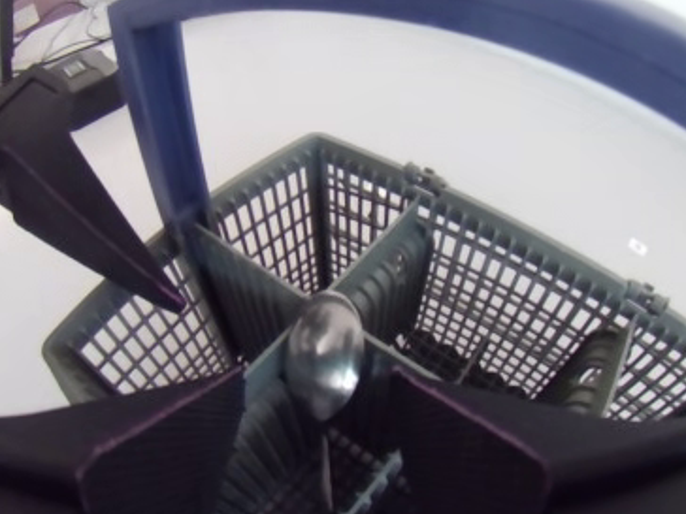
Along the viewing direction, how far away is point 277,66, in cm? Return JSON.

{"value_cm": 52.2}

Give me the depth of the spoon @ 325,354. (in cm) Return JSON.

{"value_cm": 12.0}

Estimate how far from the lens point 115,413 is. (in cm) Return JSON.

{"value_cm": 5.9}

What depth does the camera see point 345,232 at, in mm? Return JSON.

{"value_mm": 214}

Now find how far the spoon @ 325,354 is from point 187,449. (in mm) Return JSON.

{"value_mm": 55}

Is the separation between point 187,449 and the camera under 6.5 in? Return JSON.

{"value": true}

